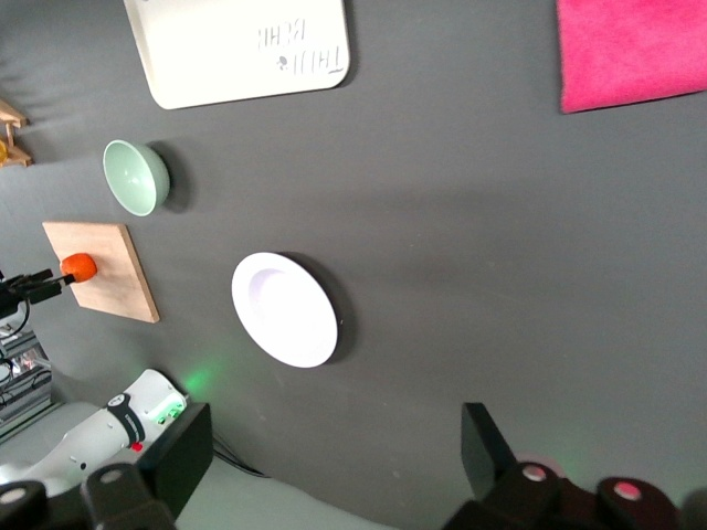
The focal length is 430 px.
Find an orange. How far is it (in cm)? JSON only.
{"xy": [80, 264], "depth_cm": 100.3}
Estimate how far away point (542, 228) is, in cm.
49.2
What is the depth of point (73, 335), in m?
1.31
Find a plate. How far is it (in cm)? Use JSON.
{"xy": [283, 308], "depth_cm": 75.4}
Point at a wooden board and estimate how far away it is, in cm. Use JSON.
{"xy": [118, 292], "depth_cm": 102.6}
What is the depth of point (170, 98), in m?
0.69
